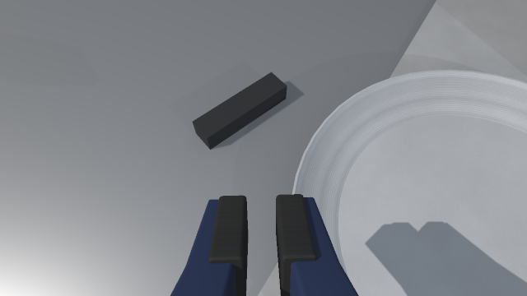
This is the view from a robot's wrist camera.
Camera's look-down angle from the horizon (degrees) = 59
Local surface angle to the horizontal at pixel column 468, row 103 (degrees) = 25
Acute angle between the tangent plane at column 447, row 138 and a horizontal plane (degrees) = 0
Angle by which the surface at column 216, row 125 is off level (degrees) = 1
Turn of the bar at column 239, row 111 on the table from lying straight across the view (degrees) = 40
